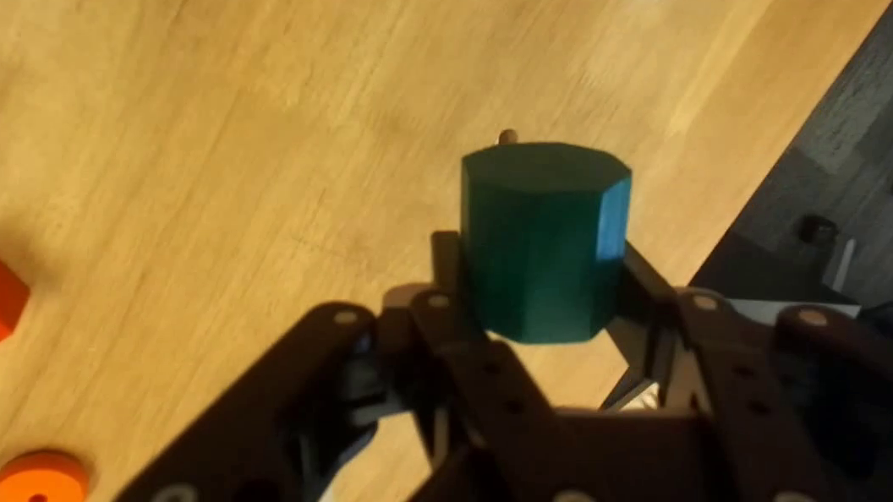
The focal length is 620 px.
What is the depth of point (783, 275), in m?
1.271
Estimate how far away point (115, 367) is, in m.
0.262
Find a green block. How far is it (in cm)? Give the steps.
Position in the image: (540, 256)
Endpoints: (462, 240), (626, 246)
Size in pixels = sqrt((626 - 462)**2 + (246 - 240)**2) = 164 px
Real size ~ 3.7 cm
Distance = focal length * real size / size in pixels = 620 * 3.7 / 164 = 14.0 cm
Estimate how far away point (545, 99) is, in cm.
27.4
